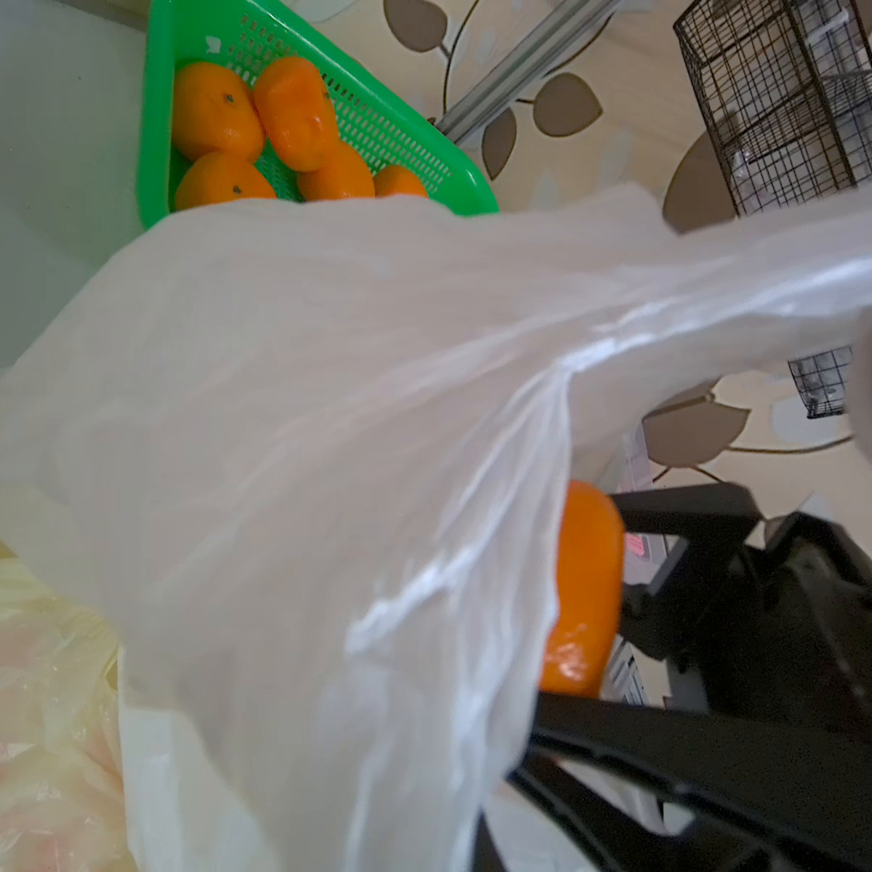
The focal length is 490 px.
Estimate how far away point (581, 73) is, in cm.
63.4
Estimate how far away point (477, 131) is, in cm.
73.1
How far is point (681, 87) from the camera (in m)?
0.569
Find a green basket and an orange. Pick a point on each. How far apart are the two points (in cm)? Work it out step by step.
Green basket: pixel (240, 34), depth ≈ 37.3 cm
Orange: pixel (216, 122), depth ≈ 36.9 cm
Offset across the image ≈ 6.8 cm
Depth offset = 37.3 - 36.9 = 0.4 cm
Total distance = sqrt(offset across the image^2 + depth offset^2) = sqrt(6.8^2 + 0.4^2) = 6.8 cm
